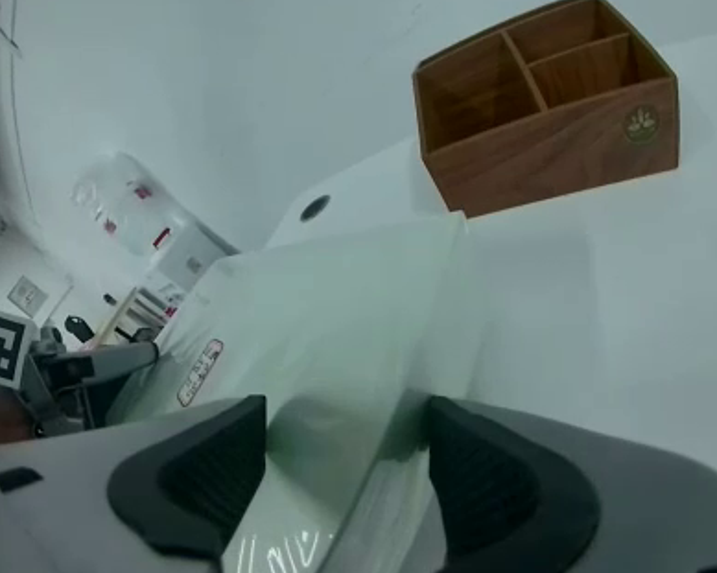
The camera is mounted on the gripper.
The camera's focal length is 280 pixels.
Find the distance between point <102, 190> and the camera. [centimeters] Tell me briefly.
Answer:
In this image, the depth of point <102, 190> is roughly 84.4 centimeters.
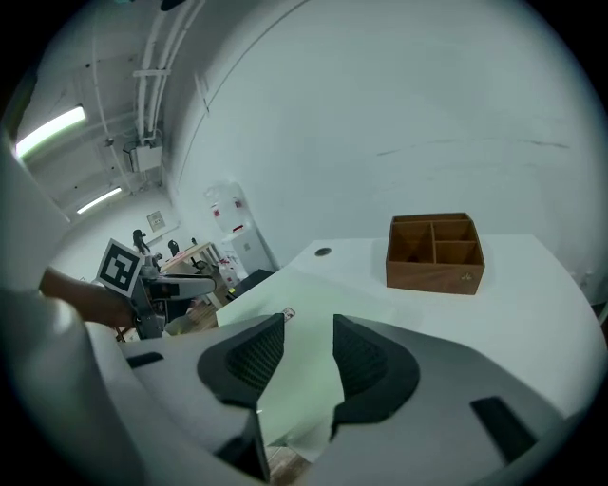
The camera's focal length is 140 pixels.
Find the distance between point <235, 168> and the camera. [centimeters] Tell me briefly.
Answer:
In this image, the depth of point <235, 168> is roughly 109.9 centimeters.
